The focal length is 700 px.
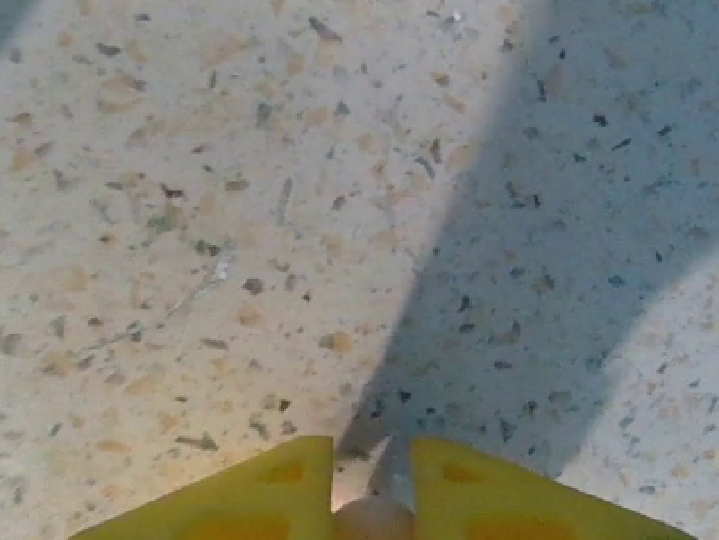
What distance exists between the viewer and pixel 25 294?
8.5 cm

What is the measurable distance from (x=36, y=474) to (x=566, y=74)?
0.087 metres

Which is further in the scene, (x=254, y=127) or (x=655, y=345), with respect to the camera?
(x=655, y=345)

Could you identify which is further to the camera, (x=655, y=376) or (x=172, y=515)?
(x=655, y=376)

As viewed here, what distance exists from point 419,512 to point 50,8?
0.221 feet

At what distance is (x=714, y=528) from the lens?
121mm

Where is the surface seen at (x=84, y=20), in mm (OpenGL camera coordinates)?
(-31, 28, -77)

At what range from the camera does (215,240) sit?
0.088m

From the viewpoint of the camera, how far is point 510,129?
93mm

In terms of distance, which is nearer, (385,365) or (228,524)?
(228,524)

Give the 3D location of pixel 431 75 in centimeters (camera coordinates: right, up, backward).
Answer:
(0.9, 2.5, -8.8)

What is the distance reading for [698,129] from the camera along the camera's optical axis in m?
0.100

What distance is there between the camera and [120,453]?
0.093 meters

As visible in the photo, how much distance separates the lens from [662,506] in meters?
0.117

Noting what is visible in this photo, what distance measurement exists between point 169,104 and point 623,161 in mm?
62

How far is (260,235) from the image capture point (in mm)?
89

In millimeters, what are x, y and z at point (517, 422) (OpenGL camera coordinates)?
(24, -23, -106)

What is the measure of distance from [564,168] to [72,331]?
0.223 feet

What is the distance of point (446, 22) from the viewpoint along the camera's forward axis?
87mm

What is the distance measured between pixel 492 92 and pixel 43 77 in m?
0.055
